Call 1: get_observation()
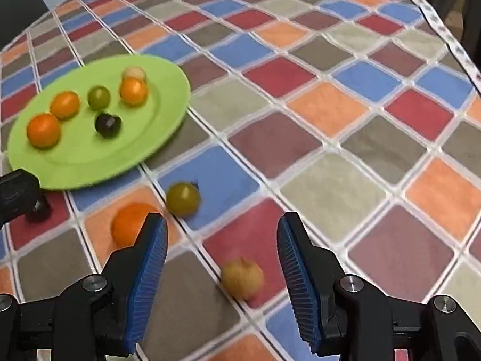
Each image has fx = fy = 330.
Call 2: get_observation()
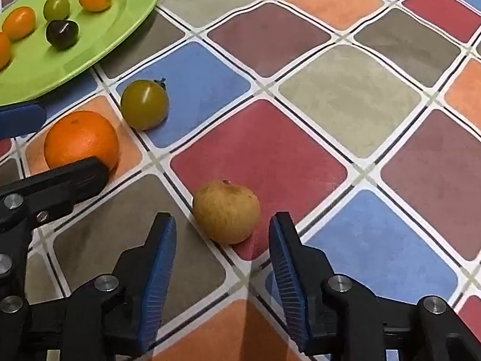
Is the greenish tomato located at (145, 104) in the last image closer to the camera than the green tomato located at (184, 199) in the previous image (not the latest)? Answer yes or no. Yes
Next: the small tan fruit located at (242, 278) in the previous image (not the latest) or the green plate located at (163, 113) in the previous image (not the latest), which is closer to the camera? The small tan fruit
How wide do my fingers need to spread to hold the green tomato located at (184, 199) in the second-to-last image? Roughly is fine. 27 mm
